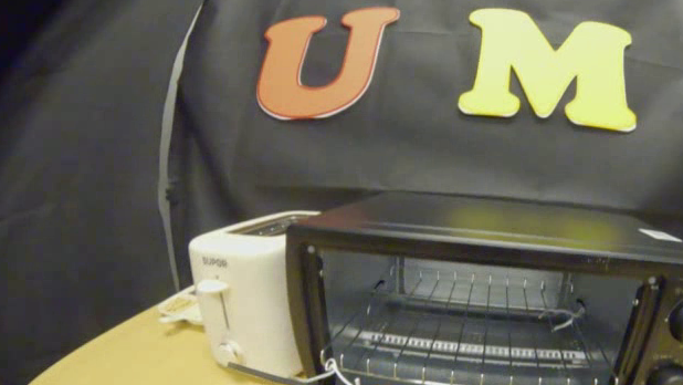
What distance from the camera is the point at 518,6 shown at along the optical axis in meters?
0.593

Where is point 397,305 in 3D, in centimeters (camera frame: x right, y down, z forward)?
(6.1, 15.1, 39.4)

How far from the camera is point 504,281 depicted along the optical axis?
0.384 metres

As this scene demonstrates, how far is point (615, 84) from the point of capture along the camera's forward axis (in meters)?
0.509

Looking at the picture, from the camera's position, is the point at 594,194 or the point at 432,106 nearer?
the point at 594,194

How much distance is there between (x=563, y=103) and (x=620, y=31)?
27.1 centimetres

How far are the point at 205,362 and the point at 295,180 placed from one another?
42.1cm

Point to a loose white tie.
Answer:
(334, 370)

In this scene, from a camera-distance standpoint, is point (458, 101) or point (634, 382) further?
point (458, 101)

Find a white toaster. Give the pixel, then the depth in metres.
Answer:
[248, 297], 0.307 metres

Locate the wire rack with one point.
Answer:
(463, 342)

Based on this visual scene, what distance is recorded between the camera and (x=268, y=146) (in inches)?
28.77

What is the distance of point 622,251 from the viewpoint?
159mm

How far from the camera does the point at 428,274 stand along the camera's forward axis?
42.3 centimetres

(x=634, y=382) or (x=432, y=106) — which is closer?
(x=634, y=382)

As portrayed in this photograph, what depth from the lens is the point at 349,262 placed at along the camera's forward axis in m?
0.312

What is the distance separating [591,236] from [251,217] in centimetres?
65.9

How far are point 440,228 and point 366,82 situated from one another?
518mm

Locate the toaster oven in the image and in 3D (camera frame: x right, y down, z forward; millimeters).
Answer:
(502, 309), at (180, 153, 355)

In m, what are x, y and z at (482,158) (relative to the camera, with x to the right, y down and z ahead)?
(0.239, -0.072, 0.584)

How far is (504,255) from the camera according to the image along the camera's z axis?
0.187 metres
